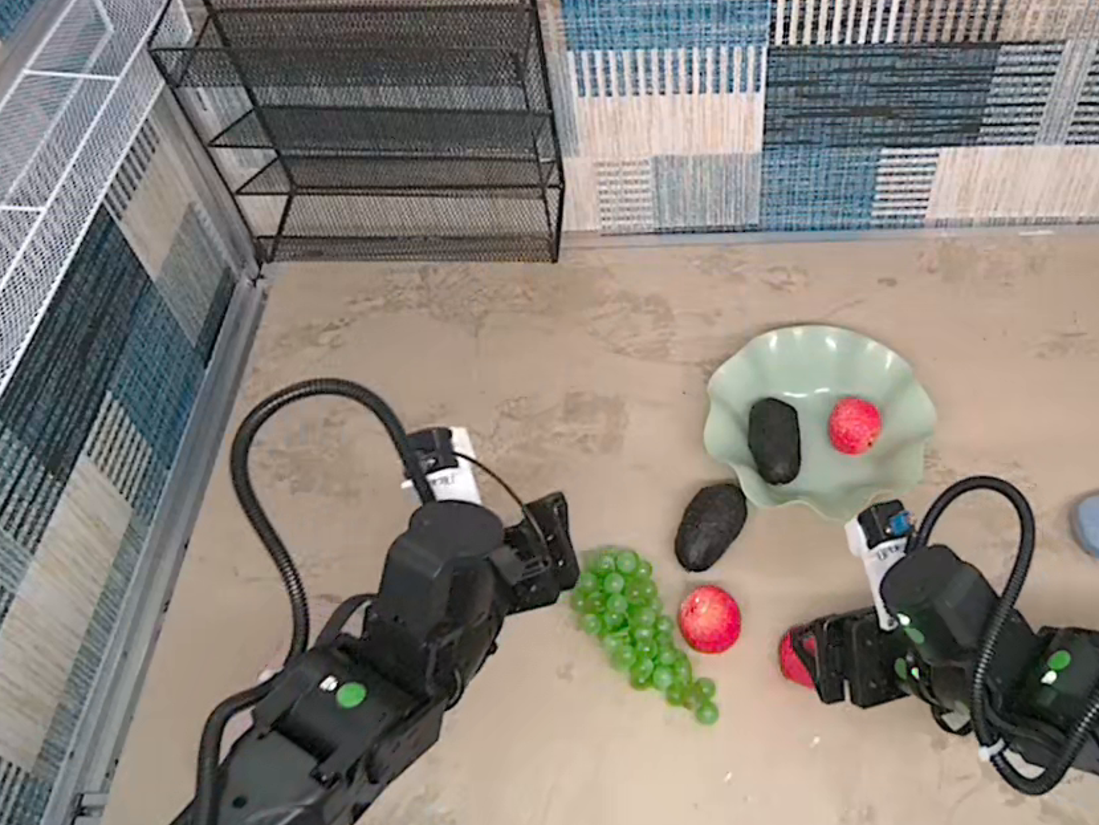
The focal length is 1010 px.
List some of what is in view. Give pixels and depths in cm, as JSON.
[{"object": "green grape bunch", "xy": [614, 594], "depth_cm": 88.7}, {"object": "red apple", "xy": [709, 618], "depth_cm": 87.6}, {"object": "dark avocado near bowl", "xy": [713, 517], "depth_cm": 93.3}, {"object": "black wire shelf rack", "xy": [349, 112], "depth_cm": 112.4}]
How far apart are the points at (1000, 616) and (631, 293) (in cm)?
63.4
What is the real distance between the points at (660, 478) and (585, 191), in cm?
38.2
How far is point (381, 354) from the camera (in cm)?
114.9
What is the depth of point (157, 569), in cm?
101.4
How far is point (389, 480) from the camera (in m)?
1.034
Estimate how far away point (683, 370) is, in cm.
111.3
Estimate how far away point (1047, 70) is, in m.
1.110
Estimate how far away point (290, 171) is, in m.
1.158
